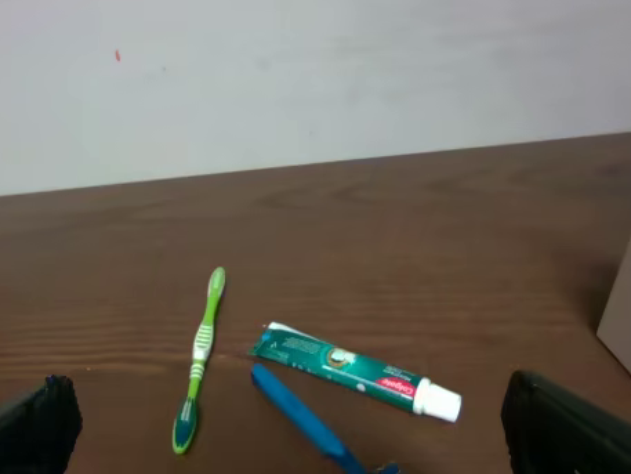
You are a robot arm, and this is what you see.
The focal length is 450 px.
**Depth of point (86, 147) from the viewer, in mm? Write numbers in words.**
Five hundred seventy-one millimetres

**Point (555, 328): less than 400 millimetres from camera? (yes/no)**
Yes

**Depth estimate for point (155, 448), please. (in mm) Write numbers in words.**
Two hundred sixty-four millimetres

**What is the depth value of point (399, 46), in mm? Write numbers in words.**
Five hundred thirty-seven millimetres

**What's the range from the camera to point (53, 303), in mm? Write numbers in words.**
Three hundred ninety millimetres

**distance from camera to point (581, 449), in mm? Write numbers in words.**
Seventy-five millimetres

